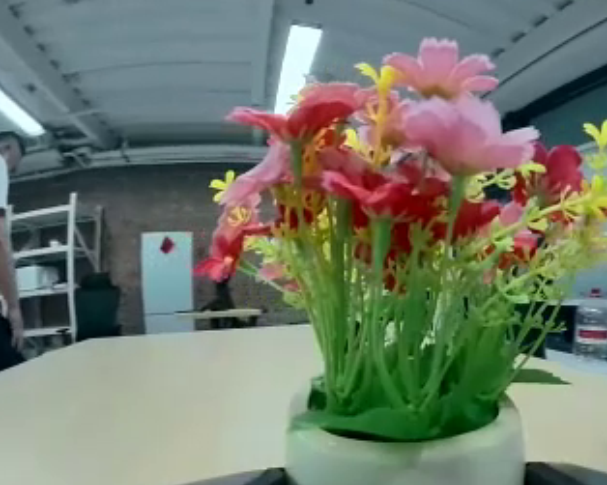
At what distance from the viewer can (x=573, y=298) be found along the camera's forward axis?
161.3 centimetres

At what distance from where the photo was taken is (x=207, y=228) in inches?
162.09

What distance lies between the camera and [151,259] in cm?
333.0

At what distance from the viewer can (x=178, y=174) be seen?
13.822 feet
